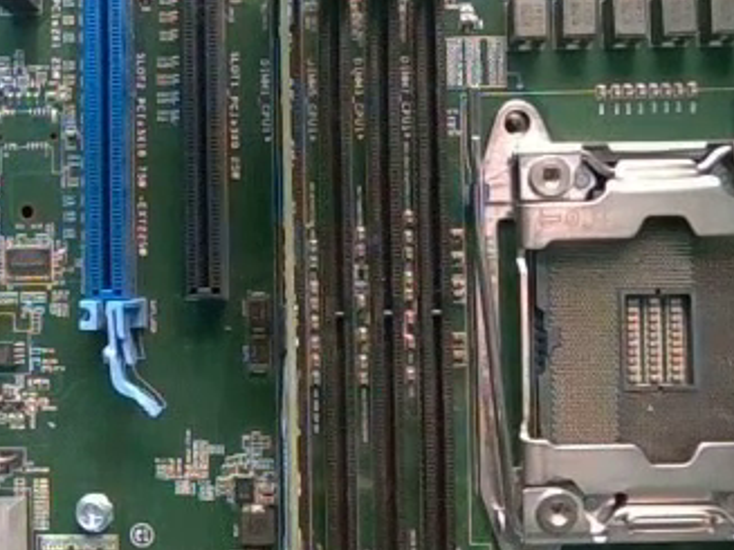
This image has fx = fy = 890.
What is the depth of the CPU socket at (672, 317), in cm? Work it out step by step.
Real size ≈ 8.3 cm
Opposite edges: (670, 144), (676, 541)
Apparent size = √((676 − 670)² + (541 − 144)²) = 397 px
Depth = focal length × real size ÷ apparent size = 890 × 8.3 ÷ 397 = 18.6 cm
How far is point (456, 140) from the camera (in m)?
0.192
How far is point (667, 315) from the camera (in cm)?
18.7
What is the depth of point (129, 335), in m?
0.184
